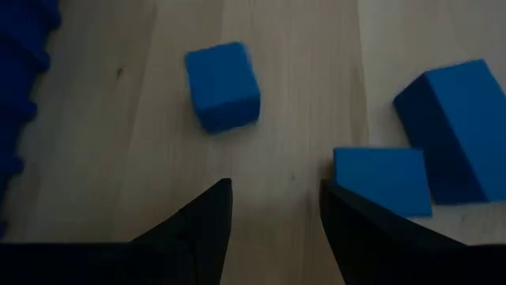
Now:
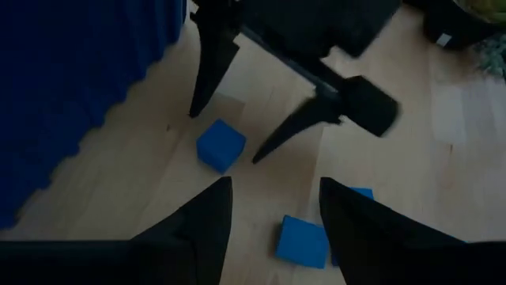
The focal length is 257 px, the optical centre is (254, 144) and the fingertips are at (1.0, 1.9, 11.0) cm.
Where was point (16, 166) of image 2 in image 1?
out of view
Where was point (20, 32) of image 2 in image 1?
out of view
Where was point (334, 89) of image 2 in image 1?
out of view
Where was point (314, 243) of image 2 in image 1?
[400, 175]
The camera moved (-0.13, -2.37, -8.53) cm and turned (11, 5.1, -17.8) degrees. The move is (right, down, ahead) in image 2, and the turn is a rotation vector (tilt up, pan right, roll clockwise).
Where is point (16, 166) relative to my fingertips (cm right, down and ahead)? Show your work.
In image 1: out of view, so can't triangulate
Depth by eye ≈ 16.5 cm
Right of the camera ≈ -15.5 cm
Down from the camera ≈ 1.4 cm
From the fingertips = (right, down, depth) − fingertips = (-15.5, 1.4, 16.5) − (1.0, 1.9, 11.0) = (-16.5, -0.5, 5.5) cm
Would closing now pinch that exact spot? no
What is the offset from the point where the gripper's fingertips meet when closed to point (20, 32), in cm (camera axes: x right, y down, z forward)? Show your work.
In image 1: out of view, so can't triangulate
Depth by eye ≈ 12.4 cm
Right of the camera = (x − centre x) × depth ÷ focal length = (20 − 254) × 12.4 ÷ 257 = -11.3 cm
Down from the camera = (y − centre y) × depth ÷ focal length = (32 − 144) × 12.4 ÷ 257 = -5.4 cm
From the fingertips = (right, down, depth) − fingertips = (-11.3, -5.4, 12.4) − (1.0, 1.9, 11.0) = (-12.3, -7.3, 1.4) cm
Would closing now pinch that exact spot? no
